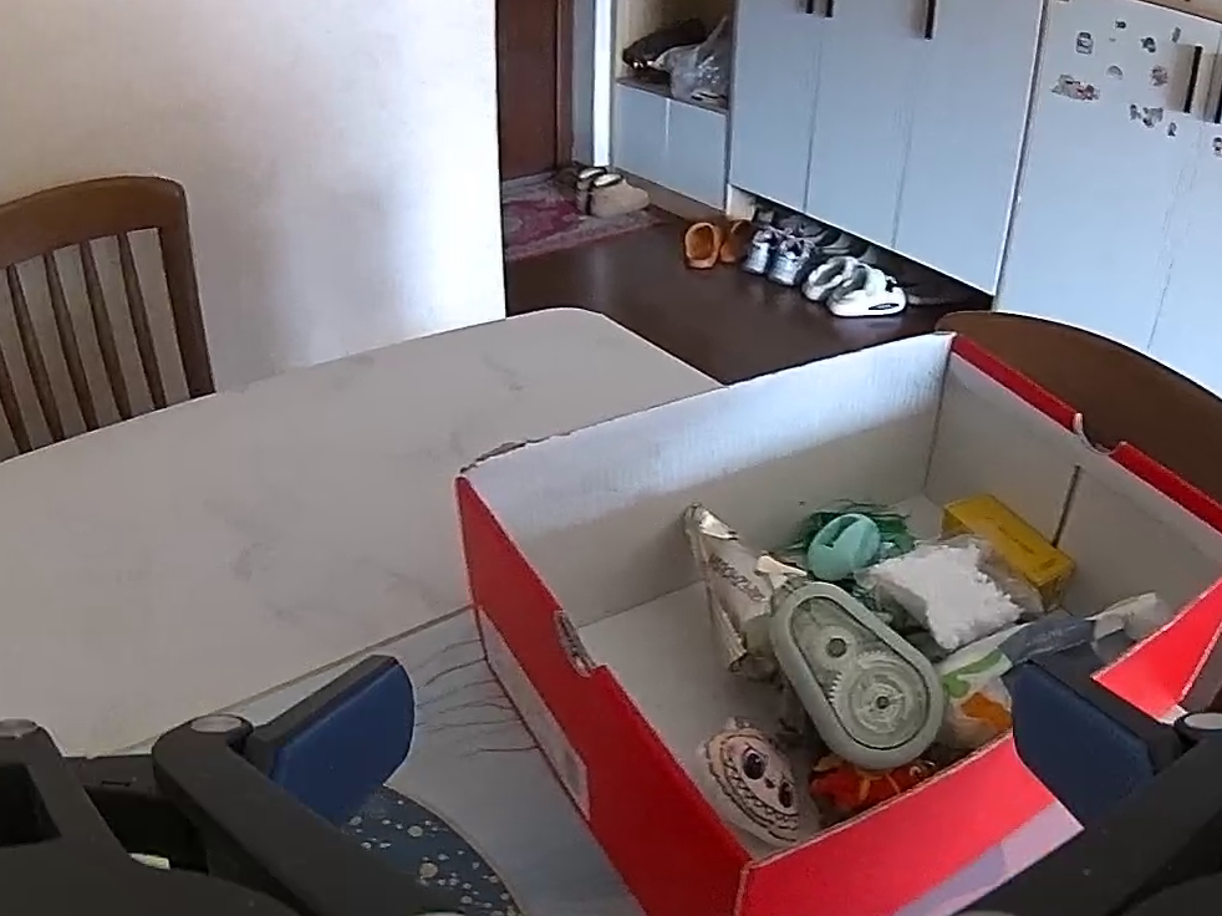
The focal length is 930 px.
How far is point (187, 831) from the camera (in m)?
0.081
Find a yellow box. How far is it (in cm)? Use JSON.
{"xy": [1009, 540], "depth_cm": 46.1}
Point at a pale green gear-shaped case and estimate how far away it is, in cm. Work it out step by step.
Position in the image: (854, 677)
Edges: (799, 581), (913, 760)
Size in pixels = √((913 - 799)² + (760 - 581)²) = 212 px
Actual size ≈ 8.3 cm
Depth = focal length · actual size / size in pixels = 930 · 8.3 / 212 = 36.4 cm
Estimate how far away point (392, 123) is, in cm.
125.2
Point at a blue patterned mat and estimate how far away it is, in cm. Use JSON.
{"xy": [439, 858], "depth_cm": 32.8}
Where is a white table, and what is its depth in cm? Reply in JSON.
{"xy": [103, 534], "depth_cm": 46.3}
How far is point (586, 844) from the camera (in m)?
0.341
